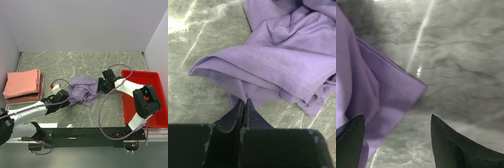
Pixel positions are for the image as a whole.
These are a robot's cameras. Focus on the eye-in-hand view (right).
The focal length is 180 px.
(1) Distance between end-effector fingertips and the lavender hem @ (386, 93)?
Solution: 0.025 metres.
